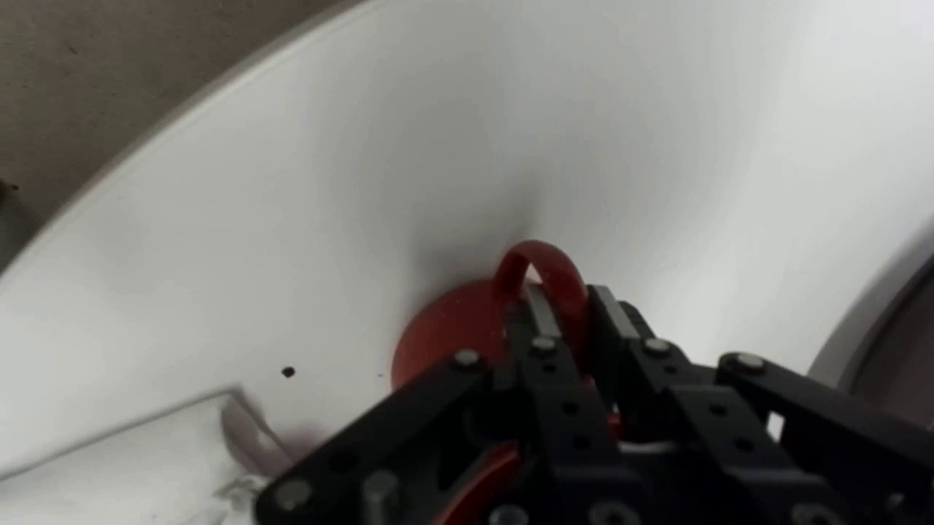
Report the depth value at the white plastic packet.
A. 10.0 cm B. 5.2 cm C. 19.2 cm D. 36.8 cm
C. 19.2 cm
